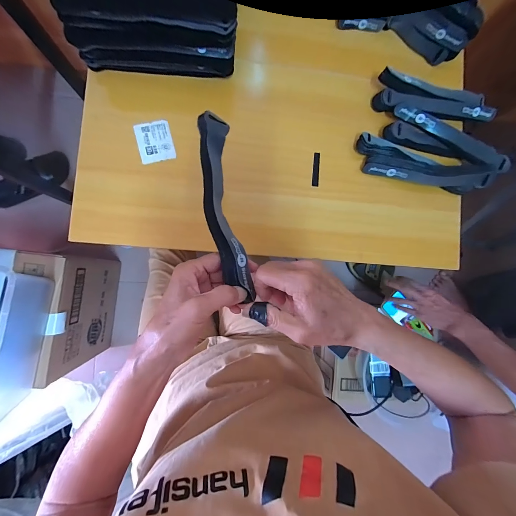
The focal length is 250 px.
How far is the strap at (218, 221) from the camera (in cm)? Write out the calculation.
Endpoints: (217, 115), (246, 302)
Actual span ≈ 19.0 cm
Apparent span = √((246 - 217)² + (302 - 115)²) = 189 px
Depth = focal length · actual span / apparent span = 250 · 19.0 / 189 = 25.1 cm
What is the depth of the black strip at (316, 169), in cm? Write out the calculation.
Endpoints: (316, 152), (314, 187)
Actual span ≈ 5.4 cm
Apparent span = √((316 - 314)² + (187 - 152)²) = 35 px
Depth = focal length · actual span / apparent span = 250 · 5.4 / 35 = 38.6 cm
